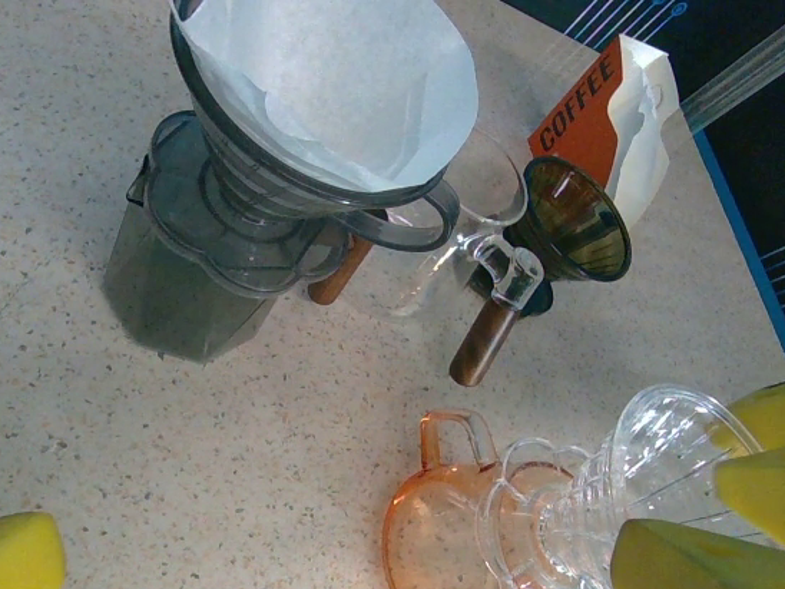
Shift needed to aim at the white paper filter seen at (358, 92), excluding any forward motion?
a) 0.007 m right, then 0.062 m up
b) 0.007 m right, then 0.062 m down
Answer: a
Should the end effector go left or right so it's aligned with the brown handle seen at (494, 321)?
a) right
b) left
Answer: a
What forward advance puts the fingertips level with the brown handle seen at (494, 321)?
a) 0.351 m
b) 0.229 m
c) 0.150 m
d) 0.537 m
Answer: b
How far in front of the end effector tip, along its axis, is the white paper filter seen at (358, 92)?
a) 0.072 m
b) 0.157 m
Answer: b
